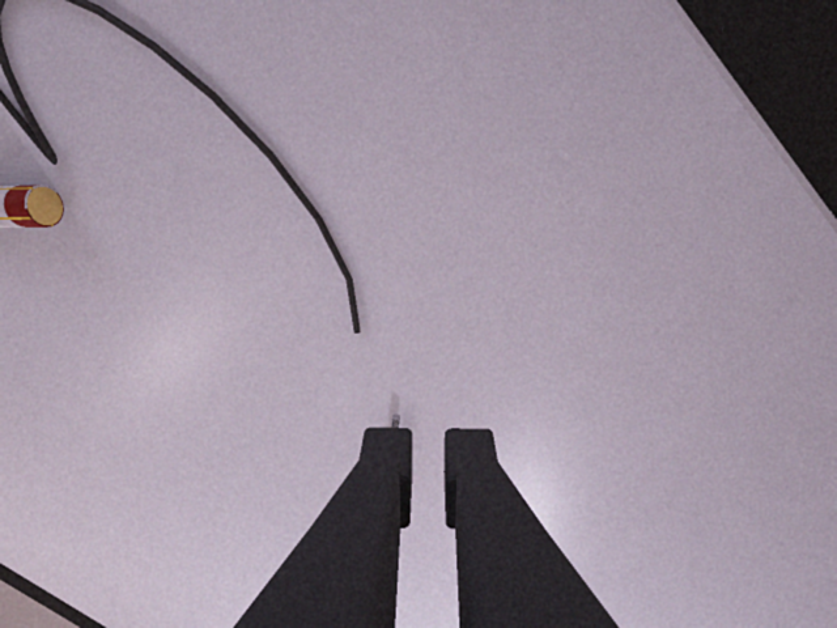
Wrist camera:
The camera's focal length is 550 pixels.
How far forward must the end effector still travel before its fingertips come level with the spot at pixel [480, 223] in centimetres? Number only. 9.9
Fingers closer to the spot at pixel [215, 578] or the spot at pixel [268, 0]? spot at pixel [268, 0]
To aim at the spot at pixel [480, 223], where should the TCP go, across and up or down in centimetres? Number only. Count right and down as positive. (1.9, -2.7)
